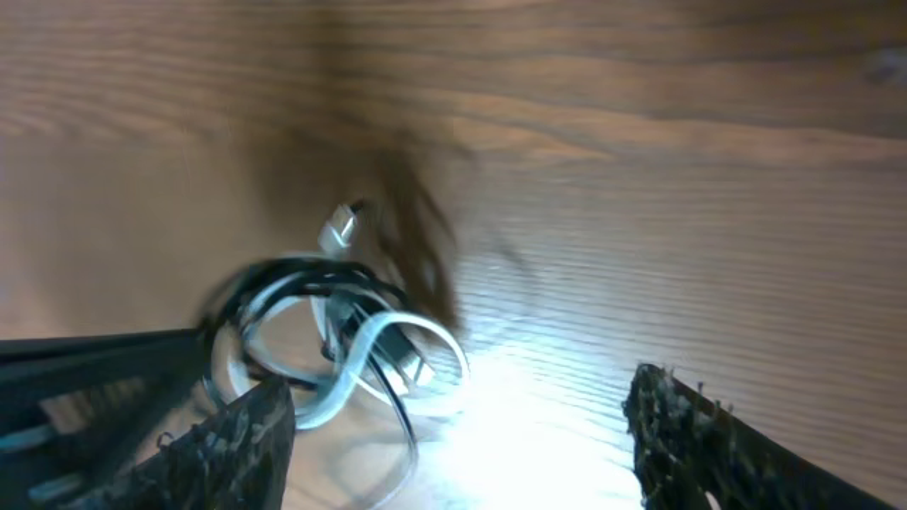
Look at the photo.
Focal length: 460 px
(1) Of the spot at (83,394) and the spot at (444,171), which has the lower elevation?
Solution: spot at (444,171)
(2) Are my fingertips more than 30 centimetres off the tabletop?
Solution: no
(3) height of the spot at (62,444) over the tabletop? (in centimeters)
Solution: 17.0
